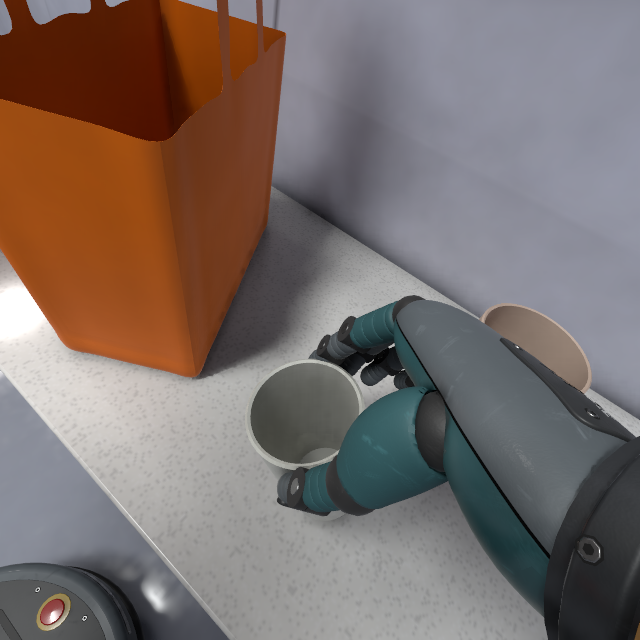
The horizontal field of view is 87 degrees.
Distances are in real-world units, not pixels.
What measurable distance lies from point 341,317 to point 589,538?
356 mm

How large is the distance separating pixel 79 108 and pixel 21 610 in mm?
773

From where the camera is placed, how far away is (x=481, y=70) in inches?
12.52

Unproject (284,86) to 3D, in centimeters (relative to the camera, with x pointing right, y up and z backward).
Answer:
(-4.8, 31.2, -45.0)

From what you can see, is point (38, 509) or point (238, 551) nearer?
point (238, 551)

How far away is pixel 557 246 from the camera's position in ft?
1.17

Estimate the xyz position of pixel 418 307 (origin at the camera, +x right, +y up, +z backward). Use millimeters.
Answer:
(37, 5, -127)

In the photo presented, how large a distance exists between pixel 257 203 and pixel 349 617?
38.3cm

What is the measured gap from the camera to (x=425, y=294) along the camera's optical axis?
464 mm

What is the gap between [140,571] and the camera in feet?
2.57

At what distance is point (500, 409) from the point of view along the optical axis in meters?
0.08

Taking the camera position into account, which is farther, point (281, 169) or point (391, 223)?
point (281, 169)

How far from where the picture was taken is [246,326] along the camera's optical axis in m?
0.37

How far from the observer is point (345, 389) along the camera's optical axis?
206 millimetres

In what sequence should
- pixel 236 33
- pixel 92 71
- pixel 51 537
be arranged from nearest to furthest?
pixel 92 71
pixel 236 33
pixel 51 537

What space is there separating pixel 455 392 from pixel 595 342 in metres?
0.41

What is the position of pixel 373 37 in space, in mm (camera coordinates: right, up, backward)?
(57, 300, -357)

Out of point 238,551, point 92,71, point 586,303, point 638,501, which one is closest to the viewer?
point 638,501

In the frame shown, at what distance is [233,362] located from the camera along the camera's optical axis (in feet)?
1.11

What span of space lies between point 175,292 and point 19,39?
174mm

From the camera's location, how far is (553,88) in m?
0.29

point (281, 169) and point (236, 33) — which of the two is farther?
point (281, 169)

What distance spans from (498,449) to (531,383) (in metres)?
0.02
